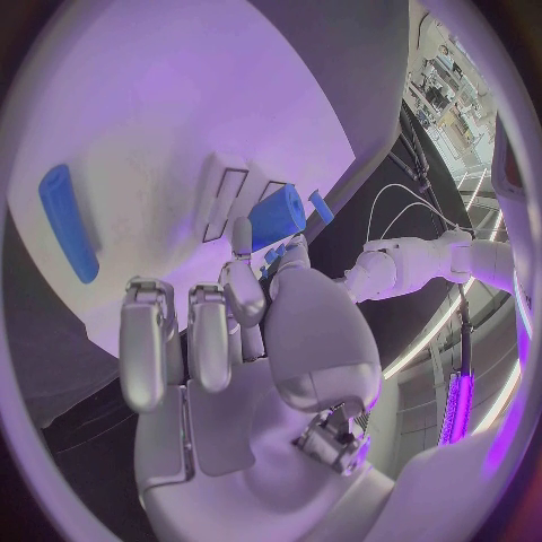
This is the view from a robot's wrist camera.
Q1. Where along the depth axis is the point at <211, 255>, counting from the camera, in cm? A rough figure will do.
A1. Approximately 16 cm

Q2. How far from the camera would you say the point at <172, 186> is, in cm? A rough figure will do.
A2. Approximately 7 cm

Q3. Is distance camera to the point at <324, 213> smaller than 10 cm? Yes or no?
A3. No

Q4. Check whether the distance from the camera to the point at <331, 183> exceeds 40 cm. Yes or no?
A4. No

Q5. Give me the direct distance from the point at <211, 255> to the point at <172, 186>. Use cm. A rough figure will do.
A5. Approximately 9 cm

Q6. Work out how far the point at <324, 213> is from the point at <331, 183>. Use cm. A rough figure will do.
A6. Approximately 8 cm

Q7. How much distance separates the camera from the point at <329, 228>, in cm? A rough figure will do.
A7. Approximately 71 cm

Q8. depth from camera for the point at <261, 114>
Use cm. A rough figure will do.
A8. Approximately 7 cm

